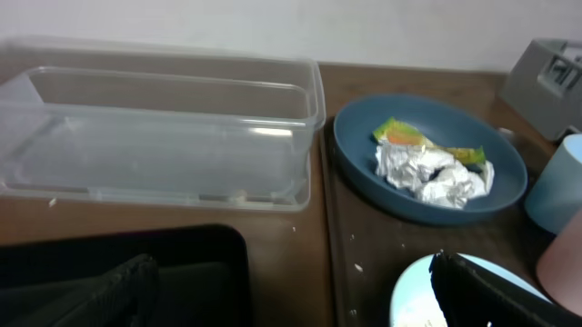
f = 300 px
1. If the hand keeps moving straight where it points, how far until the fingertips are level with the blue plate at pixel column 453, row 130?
28.8 cm.
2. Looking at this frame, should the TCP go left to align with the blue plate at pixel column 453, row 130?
No.
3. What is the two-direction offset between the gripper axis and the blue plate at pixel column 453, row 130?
Right 20.6 cm; down 5.5 cm.
